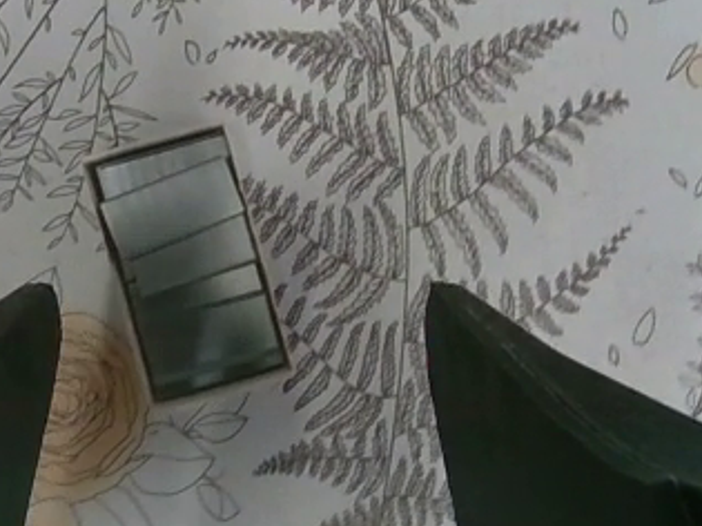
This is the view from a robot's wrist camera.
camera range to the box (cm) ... 18.0
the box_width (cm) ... 2.9
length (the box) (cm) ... 5.3
